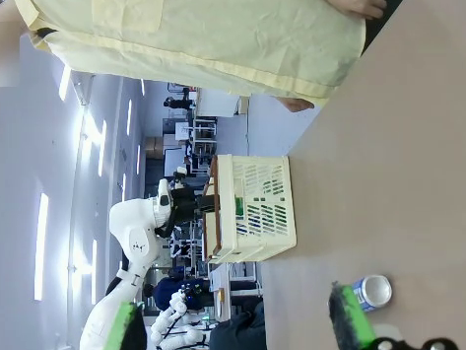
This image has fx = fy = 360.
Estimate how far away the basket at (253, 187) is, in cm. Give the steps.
Real size ≈ 18.6 cm
Opposite edges: (216, 209), (293, 211)
Size in the image = √((293 - 216)² + (211 - 209)²) = 77 px
Distance = focal length × real size / size in the image = 360 × 18.6 / 77 = 87.0 cm
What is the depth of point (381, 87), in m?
0.477
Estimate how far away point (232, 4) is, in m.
0.544
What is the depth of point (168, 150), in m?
4.835
